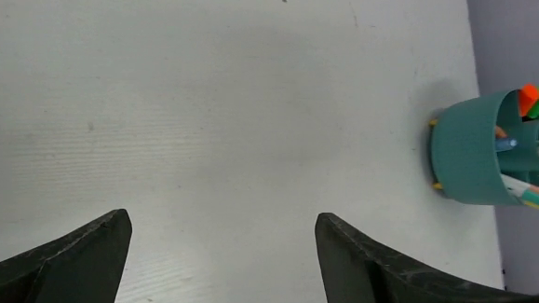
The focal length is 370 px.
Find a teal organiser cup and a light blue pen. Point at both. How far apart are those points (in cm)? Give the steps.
Teal organiser cup: pixel (469, 161), depth ~ 44.5 cm
Light blue pen: pixel (506, 144), depth ~ 41.3 cm
Offset in the image plane ~ 2.8 cm
Depth offset = 44.5 - 41.3 = 3.2 cm
Total distance = sqrt(offset in the image plane**2 + depth offset**2) = sqrt(2.8**2 + 3.2**2) = 4.3 cm
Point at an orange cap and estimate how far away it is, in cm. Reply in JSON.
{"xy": [529, 100], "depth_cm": 45.1}
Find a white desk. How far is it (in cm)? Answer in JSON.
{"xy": [223, 74], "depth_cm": 35.6}
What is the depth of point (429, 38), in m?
0.532
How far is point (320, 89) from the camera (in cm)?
41.8
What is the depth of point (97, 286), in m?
0.118
